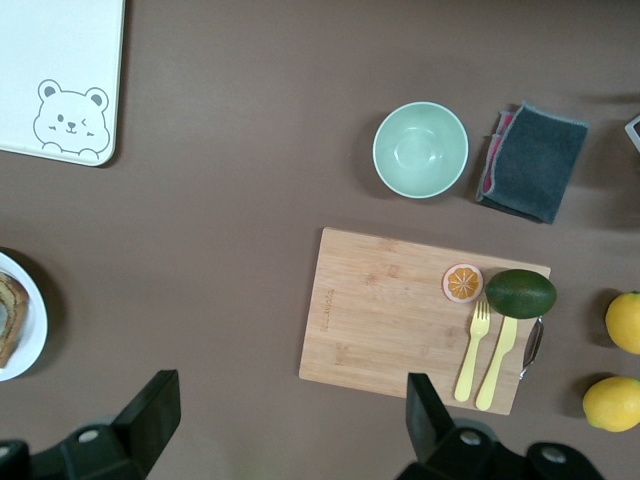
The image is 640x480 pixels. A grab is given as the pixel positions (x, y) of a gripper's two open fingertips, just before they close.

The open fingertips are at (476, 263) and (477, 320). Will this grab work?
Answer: No

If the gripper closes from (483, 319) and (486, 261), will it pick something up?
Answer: No

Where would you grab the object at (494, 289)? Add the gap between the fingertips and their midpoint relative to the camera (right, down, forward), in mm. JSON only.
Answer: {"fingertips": [[518, 262], [518, 320]], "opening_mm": 81, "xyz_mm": [264, 67, 519]}

